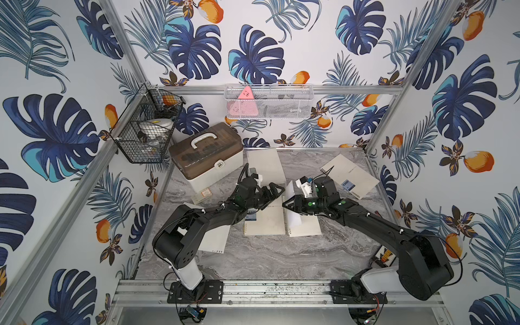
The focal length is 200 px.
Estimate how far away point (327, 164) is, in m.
1.157
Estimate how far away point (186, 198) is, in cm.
102.6
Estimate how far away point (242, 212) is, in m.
0.705
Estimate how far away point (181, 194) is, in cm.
103.8
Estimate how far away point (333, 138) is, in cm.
122.0
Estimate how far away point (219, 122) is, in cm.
106.2
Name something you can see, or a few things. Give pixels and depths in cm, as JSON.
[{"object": "brown lid storage box", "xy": [195, 155], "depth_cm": 99.1}]
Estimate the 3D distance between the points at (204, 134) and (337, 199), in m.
0.683
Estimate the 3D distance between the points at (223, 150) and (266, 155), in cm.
31.6
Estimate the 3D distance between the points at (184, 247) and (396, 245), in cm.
48.9
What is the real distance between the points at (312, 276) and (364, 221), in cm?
37.9
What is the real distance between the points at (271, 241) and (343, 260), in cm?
30.6
